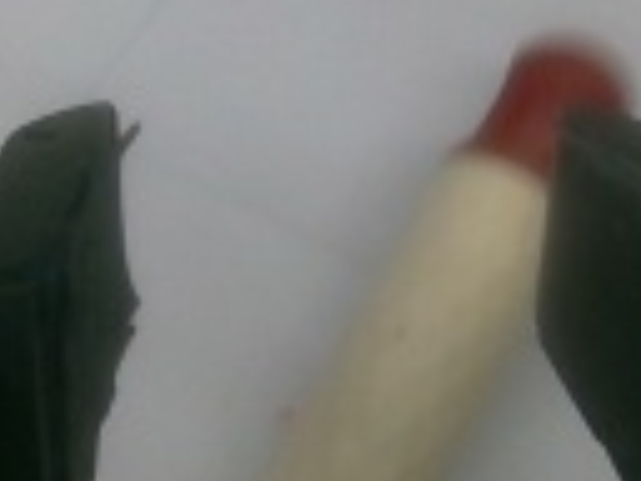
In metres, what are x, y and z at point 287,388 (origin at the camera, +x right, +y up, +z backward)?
(-0.006, -0.024, -0.181)

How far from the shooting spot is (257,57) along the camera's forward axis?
0.21 meters

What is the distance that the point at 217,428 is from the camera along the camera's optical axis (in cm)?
17.6

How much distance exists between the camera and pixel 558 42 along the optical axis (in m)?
0.22

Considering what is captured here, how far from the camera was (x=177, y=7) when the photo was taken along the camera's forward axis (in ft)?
0.71

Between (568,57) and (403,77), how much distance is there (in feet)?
0.10

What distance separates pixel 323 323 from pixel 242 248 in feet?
0.06

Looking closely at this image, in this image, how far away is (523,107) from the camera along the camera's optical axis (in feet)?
0.61

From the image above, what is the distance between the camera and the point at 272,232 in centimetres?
19.4

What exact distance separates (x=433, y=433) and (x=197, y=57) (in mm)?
90

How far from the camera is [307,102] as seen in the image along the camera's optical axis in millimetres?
209

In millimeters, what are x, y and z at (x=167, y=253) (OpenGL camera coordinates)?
(-27, -2, -190)

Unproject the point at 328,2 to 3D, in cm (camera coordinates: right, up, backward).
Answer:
(0.1, 4.9, -22.2)

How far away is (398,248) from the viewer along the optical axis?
0.18m

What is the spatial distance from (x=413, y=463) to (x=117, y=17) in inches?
4.26

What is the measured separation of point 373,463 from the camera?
0.514 feet
